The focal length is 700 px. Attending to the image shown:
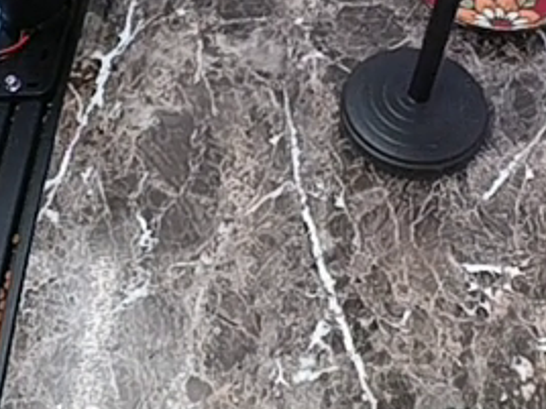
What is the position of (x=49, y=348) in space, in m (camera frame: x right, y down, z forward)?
(-0.144, 0.098, 0.439)

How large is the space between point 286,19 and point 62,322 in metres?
0.31

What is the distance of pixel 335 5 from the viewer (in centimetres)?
58.4

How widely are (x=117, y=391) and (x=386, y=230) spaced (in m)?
0.20

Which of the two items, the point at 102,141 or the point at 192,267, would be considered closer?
the point at 192,267

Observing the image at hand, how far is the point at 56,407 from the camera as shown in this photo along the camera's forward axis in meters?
0.42

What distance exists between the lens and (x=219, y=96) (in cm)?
53.9

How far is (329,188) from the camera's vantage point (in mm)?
490

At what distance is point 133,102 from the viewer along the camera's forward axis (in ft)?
1.78

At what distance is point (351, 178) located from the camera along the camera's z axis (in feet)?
1.62

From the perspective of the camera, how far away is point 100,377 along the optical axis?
16.87 inches

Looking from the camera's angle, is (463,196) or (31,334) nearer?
(31,334)

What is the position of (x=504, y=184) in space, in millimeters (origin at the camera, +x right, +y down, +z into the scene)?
(165, -11, 481)

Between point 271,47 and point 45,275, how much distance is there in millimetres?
257

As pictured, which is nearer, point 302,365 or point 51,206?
point 302,365

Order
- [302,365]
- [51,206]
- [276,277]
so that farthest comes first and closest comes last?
1. [51,206]
2. [276,277]
3. [302,365]

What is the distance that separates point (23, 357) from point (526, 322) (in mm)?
326

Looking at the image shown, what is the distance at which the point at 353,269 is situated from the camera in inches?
18.00

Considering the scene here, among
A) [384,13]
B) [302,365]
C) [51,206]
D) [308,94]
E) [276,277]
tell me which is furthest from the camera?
[384,13]

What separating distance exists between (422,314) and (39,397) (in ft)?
0.82

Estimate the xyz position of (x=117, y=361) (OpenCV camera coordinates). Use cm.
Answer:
(-9.8, 10.2, 43.4)

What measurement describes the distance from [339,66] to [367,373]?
248mm

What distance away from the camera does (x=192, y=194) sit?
0.49 meters
